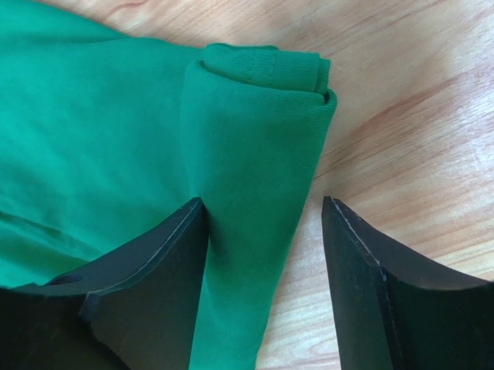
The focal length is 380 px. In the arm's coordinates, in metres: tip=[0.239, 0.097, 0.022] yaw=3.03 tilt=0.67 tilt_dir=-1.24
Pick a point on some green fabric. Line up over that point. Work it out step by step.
Green fabric: at (72, 124)
Going straight down, the gripper lands at: (264, 208)
Gap right in the picture ≈ -0.095 m
Gap up in the picture ≈ 0.029 m
Picture right, in the arm's axes = (cos(yaw), sin(yaw)) = (cos(3.03), sin(3.03)) = (-0.994, 0.111)
Picture up, in the arm's axes = (-sin(yaw), cos(yaw)) = (-0.111, -0.994)
Move = gap right * picture right + gap up * picture up = -0.095 * (-0.994, 0.111) + 0.029 * (-0.111, -0.994) = (0.091, -0.039) m
Goal = tip + move = (0.239, 0.097) + (0.091, -0.039) = (0.330, 0.058) m
Length of the move = sqrt(0.091^2 + (-0.039)^2) = 0.099 m
Lined up before the move (within 0.02 m)? 0.099 >= 0.02, so no
